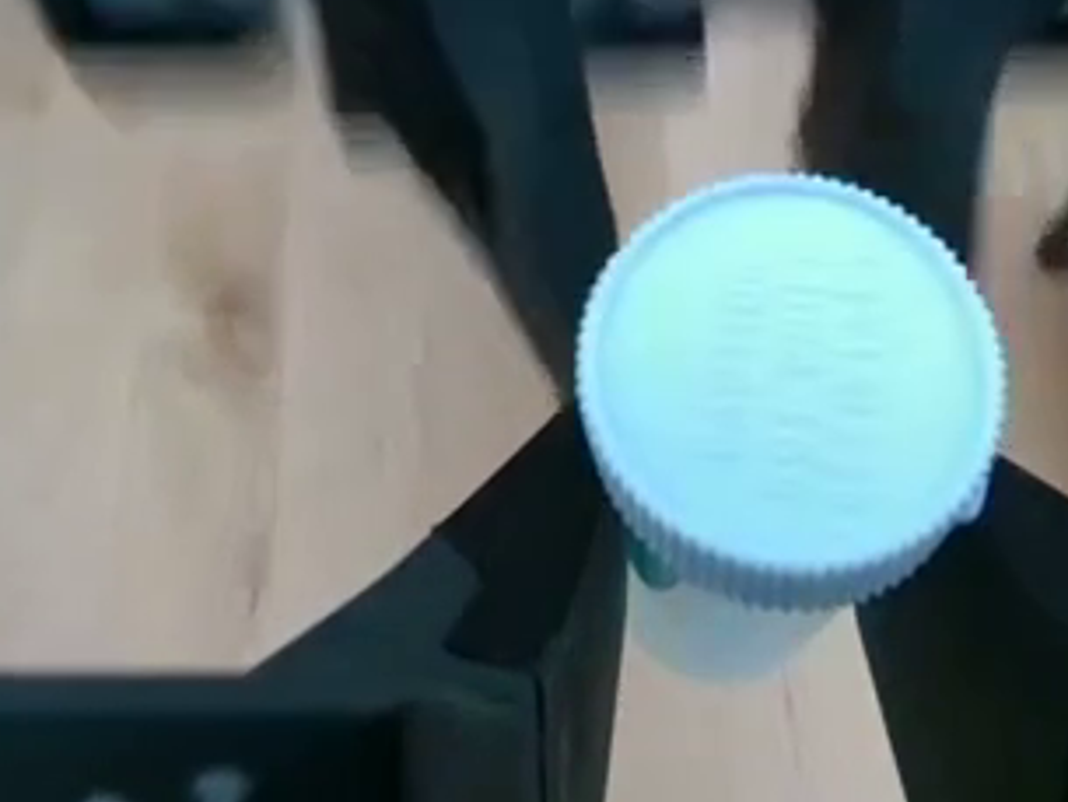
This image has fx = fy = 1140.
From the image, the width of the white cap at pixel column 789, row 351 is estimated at 2.7 cm.
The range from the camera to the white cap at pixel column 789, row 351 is 7.1 cm.
